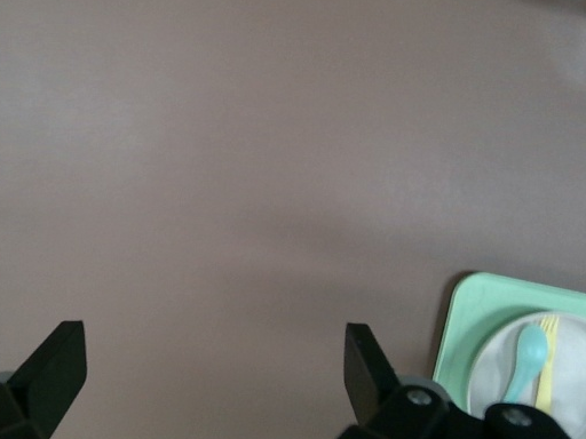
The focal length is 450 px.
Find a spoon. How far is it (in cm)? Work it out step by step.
Location: (532, 348)
Opposite edges: (520, 395), (538, 325)
Size in pixels = √((538 − 520)² + (395 − 325)²) = 72 px
True size ≈ 8.6 cm
Depth = focal length × true size / size in pixels = 450 × 8.6 / 72 = 53.8 cm
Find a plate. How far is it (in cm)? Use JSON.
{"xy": [578, 368], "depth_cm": 52.8}
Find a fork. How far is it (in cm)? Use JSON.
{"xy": [545, 390], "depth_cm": 52.4}
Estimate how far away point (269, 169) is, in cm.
50.5
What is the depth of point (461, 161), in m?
0.523
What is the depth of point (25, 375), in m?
0.117
